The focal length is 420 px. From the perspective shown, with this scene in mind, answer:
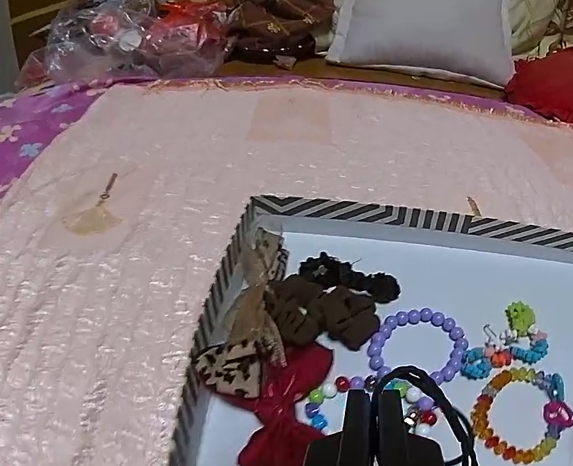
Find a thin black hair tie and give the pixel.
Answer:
(451, 415)

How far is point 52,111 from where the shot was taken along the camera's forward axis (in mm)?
611

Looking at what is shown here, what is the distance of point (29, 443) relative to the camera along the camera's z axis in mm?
221

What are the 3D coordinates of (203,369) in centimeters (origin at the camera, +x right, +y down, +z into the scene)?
(-4.9, 7.5, 22.5)

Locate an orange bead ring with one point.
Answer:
(520, 417)

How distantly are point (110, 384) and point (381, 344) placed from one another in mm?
187

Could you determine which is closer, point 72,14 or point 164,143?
point 164,143

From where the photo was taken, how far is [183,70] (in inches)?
29.67

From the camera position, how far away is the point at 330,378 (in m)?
0.253

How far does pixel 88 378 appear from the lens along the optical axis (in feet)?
0.857

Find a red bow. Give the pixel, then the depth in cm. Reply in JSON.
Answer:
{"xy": [284, 417], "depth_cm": 21.6}

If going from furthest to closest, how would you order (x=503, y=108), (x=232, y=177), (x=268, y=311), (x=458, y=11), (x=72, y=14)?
(x=458, y=11) > (x=72, y=14) > (x=503, y=108) > (x=232, y=177) > (x=268, y=311)

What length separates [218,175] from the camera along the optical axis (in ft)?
1.439

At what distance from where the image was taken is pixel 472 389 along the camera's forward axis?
23.9 cm

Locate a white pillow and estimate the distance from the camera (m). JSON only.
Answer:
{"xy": [424, 18], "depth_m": 0.783}

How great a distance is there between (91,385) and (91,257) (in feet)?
0.432

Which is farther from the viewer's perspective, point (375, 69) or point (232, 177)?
point (375, 69)

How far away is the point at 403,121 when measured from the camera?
53.3cm

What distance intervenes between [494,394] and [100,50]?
903 millimetres

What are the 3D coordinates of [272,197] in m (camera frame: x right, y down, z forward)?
(-0.011, -0.029, 0.340)

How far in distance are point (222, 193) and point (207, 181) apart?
29 millimetres

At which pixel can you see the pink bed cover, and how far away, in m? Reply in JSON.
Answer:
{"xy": [103, 315], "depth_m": 0.304}

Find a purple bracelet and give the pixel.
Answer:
[417,346]
